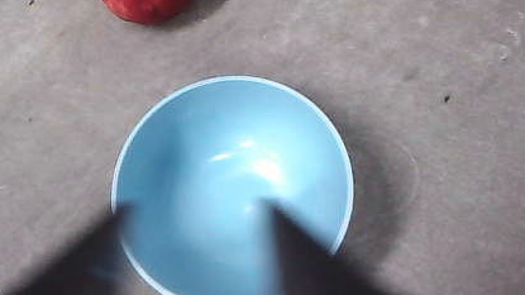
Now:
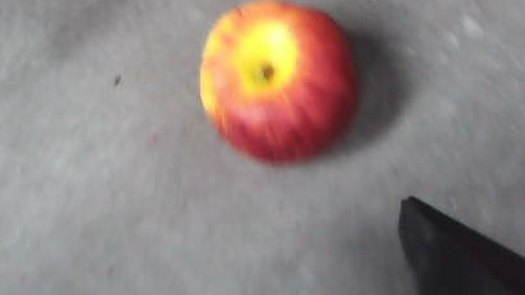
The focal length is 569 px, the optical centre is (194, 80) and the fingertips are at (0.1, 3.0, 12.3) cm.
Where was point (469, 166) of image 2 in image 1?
[273, 13]
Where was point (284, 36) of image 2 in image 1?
out of view
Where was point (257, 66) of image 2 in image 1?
out of view
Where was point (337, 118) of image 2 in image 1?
out of view
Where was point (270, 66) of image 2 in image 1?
out of view
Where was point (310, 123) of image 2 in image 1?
out of view
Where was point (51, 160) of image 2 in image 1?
out of view
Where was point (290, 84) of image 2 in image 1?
out of view
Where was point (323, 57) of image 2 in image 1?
out of view
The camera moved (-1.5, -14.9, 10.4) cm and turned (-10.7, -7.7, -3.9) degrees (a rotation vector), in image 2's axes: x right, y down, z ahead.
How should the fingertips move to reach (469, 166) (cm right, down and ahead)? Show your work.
Same point in image 1: (273, 13)
Lens distortion: small
With the camera's turn undone = (273, 13) rotated by (10.7, 7.7, 3.9) degrees = (367, -94)
Shift in y = -94 − 166 = -260 px
Pixels from centre = -94 − 80 = -174 px
Depth = (focal length × move down − pixels from centre × move ahead) / shift = (569 × (-14.9) − (-174) × 10.4) / (-260) = (-8478.1 − (-1809.6)) / (-260) = -6668.5 / (-260) = 25.6 cm
Right of the camera = (x − centre x) × depth / focal length = (469 − 194) × 25.6 / 569 = 12.4 cm
Down from the camera = (y − centre y) × depth / focal length = (166 − 80) × 25.6 / 569 = 3.9 cm
From the fingertips = (right, down, depth) − fingertips = (12.4, 3.9, 25.6) − (0.1, 3.0, 12.3) = (12.3, 0.9, 13.3) cm
Would the fingertips close on that exact spot? no
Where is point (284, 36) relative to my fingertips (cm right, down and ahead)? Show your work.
Same point in image 1: out of view, so can't triangulate
Depth by eye ≈ 24.1 cm
Right of the camera = (x − centre x) × depth / focal length = (284 − 194) × 24.1 / 569 = 3.8 cm
Down from the camera = (y − centre y) × depth / focal length = (36 − 80) × 24.1 / 569 = -1.9 cm
From the fingertips = (right, down, depth) − fingertips = (3.8, -1.9, 24.1) − (0.1, 3.0, 12.3) = (3.7, -4.9, 11.8) cm
Would the fingertips close on that exact spot? no
